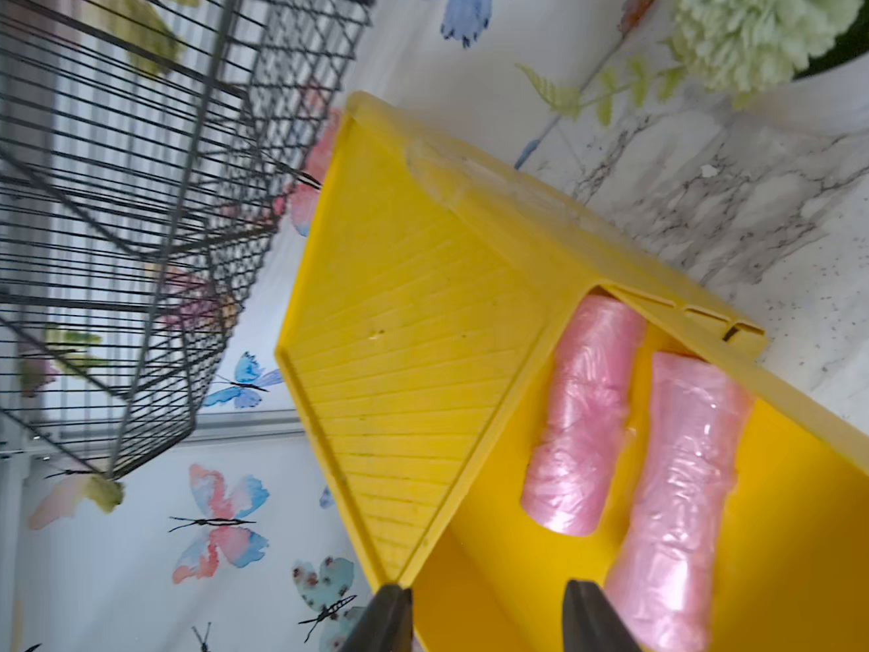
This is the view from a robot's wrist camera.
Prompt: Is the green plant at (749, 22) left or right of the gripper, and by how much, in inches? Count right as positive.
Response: 3.6

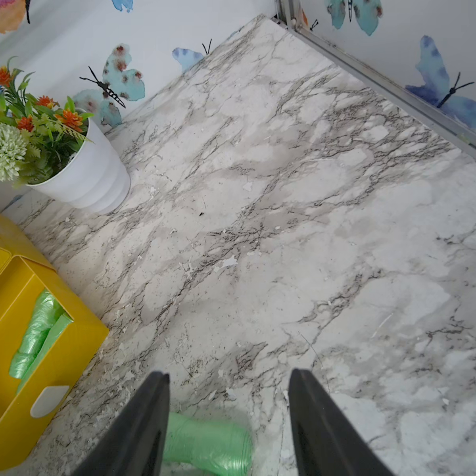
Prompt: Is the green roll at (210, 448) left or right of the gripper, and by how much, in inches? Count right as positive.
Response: -0.5

